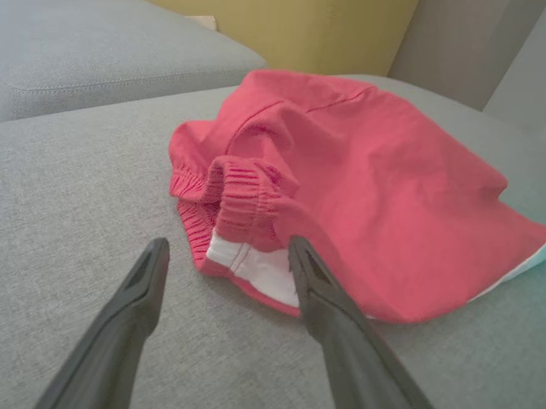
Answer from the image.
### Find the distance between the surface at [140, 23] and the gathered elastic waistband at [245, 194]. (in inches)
My estimate is 28.9 inches.

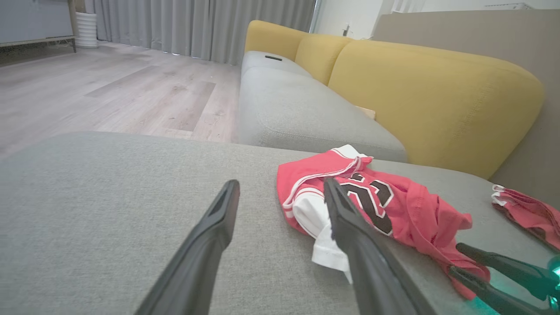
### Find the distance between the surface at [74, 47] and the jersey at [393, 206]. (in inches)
My estimate is 125.1 inches.

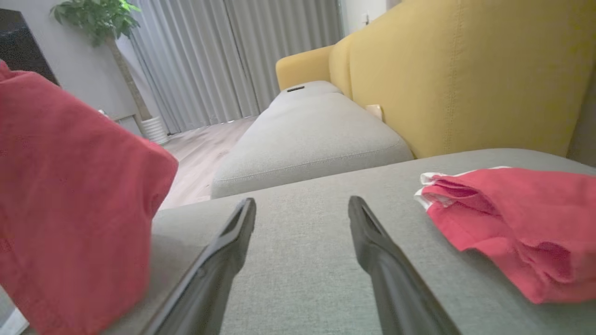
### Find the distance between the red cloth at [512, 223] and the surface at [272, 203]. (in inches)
My estimate is 10.6 inches.

